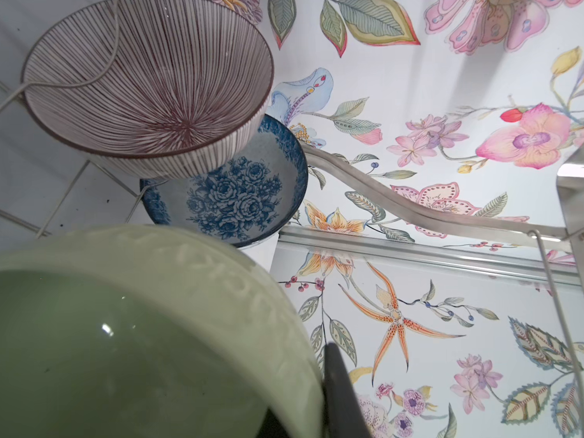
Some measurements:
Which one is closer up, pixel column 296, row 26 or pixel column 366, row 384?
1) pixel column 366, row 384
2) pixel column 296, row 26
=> 2
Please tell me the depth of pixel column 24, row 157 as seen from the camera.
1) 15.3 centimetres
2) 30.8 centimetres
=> 1
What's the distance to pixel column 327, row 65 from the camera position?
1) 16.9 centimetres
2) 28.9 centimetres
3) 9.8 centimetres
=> 2
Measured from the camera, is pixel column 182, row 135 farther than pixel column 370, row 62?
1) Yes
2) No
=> 2
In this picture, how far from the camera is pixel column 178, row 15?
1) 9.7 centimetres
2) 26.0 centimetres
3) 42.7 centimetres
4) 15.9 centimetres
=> 4
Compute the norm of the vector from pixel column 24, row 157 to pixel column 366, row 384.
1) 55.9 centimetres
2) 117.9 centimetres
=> 1
